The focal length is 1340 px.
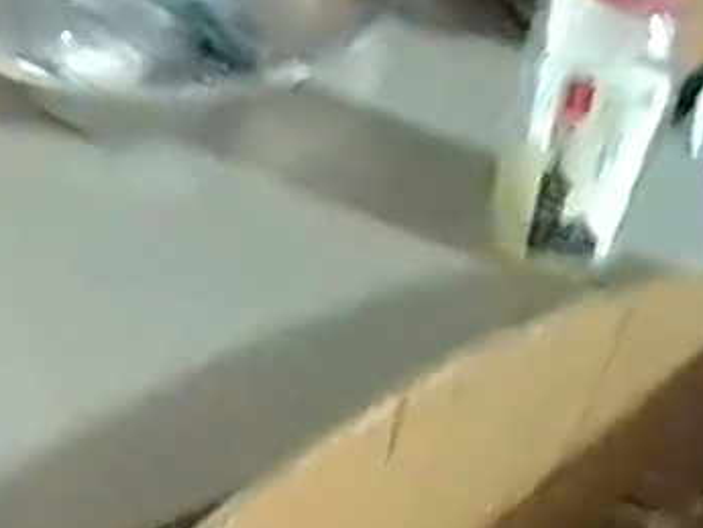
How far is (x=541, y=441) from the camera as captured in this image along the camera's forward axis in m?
0.645

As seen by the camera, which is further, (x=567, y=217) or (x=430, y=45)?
(x=430, y=45)

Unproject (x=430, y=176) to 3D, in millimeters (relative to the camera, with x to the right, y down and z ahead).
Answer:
(40, -44, 676)

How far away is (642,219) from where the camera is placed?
2.998 ft

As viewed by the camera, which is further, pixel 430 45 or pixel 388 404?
pixel 430 45

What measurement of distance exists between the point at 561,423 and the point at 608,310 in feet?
0.270

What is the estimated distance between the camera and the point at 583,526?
685 millimetres

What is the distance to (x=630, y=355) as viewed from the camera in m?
0.614

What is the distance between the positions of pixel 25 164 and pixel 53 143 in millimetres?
18

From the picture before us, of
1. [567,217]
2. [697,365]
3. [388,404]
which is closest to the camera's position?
[388,404]

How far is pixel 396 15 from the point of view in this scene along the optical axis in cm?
81.2

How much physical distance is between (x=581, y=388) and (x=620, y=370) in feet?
0.068

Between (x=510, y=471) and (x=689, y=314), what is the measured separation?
115mm

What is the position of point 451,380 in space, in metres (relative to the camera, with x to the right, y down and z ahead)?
(0.040, 0.046, 0.539)

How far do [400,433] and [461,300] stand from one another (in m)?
0.065

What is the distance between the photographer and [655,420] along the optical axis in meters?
0.664

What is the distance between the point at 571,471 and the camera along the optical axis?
67.5 cm

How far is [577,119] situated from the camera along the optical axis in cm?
54.7

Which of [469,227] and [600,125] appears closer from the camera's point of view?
[600,125]

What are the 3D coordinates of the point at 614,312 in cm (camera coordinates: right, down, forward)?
(11.2, 2.1, 57.7)

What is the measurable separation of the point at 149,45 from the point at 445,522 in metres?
0.272

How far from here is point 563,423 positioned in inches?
25.08

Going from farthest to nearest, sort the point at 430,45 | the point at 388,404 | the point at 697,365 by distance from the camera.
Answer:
1. the point at 430,45
2. the point at 697,365
3. the point at 388,404
